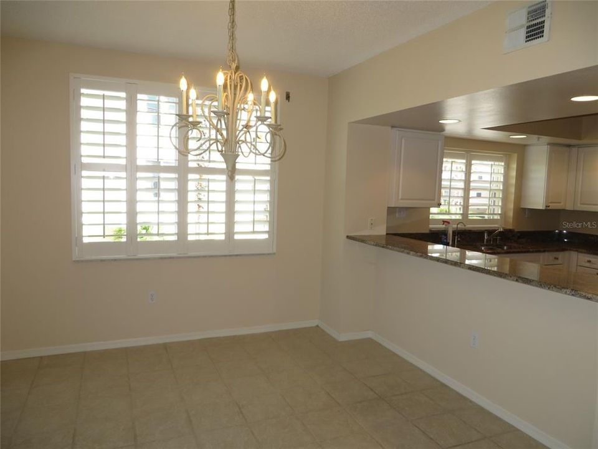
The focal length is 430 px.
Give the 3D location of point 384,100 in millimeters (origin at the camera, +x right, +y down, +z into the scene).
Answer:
(688, -998, 3432)

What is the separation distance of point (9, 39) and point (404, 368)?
412 cm

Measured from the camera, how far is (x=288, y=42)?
325cm

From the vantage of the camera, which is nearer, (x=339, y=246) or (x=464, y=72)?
(x=464, y=72)

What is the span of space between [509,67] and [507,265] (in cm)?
121

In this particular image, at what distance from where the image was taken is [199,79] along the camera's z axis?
390 centimetres

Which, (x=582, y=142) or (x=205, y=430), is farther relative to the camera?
(x=582, y=142)

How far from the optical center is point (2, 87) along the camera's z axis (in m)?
3.34

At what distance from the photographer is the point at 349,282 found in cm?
420

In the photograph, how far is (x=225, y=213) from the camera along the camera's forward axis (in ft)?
13.3

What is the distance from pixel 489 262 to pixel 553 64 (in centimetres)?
126

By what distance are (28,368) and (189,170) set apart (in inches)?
80.8

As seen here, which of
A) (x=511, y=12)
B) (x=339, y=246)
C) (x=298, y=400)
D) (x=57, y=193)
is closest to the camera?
(x=511, y=12)

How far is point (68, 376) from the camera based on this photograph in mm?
3266

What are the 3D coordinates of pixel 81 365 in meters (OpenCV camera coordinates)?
(-1.76, 1.15, 3.47)

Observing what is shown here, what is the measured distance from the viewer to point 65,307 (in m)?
3.68

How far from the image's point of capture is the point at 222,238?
13.4 ft

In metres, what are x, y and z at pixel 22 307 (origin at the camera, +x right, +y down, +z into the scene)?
(-2.30, 0.69, 3.55)

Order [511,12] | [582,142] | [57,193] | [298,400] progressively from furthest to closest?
1. [582,142]
2. [57,193]
3. [298,400]
4. [511,12]

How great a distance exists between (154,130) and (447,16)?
2.48 metres

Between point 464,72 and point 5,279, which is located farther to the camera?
point 5,279

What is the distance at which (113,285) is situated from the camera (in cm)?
380

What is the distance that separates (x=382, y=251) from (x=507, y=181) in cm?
251
